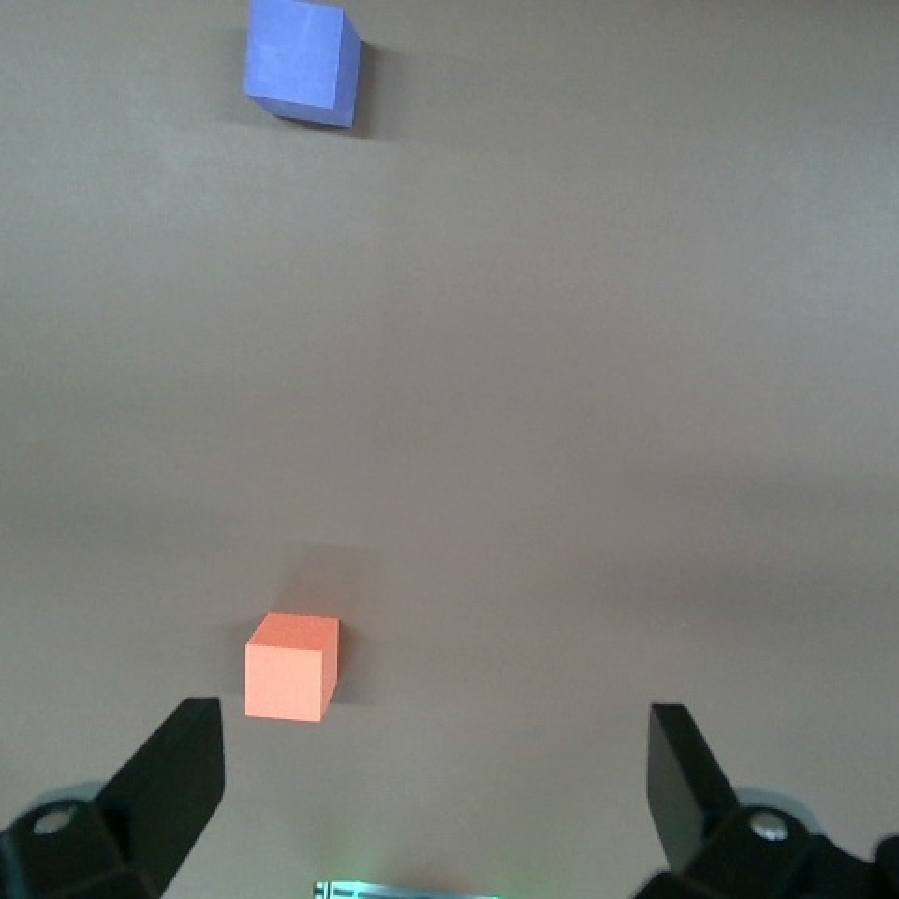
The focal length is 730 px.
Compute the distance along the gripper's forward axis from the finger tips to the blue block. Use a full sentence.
Ignoring sideways offset, the blue block is ahead of the fingertips along the gripper's axis by 33.2 cm.

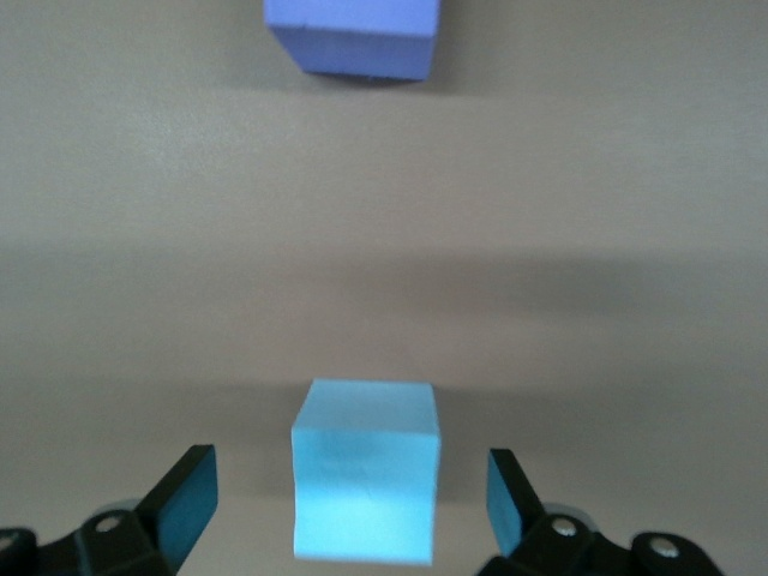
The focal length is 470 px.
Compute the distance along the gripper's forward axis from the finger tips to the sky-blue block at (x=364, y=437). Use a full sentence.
Ignoring sideways offset, the sky-blue block at (x=364, y=437) is ahead of the fingertips along the gripper's axis by 2.8 cm.

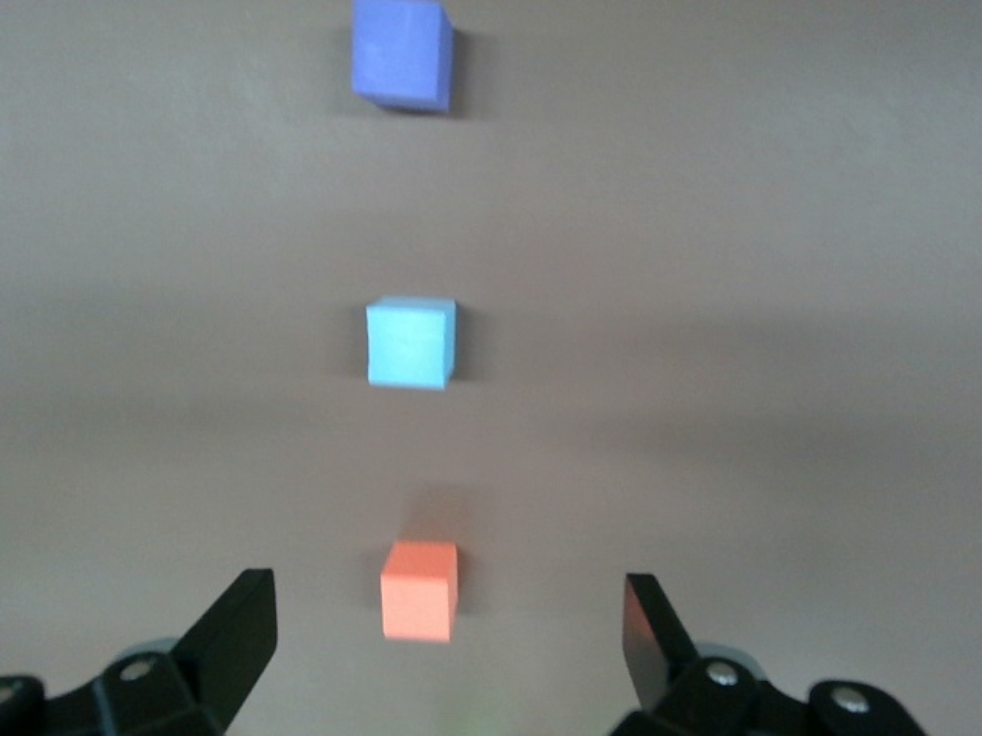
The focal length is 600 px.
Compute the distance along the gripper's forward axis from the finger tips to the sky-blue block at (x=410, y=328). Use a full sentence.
Ignoring sideways offset, the sky-blue block at (x=410, y=328) is ahead of the fingertips along the gripper's axis by 30.1 cm.

